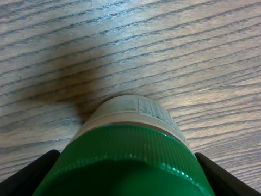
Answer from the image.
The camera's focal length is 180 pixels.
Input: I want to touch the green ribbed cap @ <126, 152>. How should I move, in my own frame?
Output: 0 in right, 1 in up, 1 in back
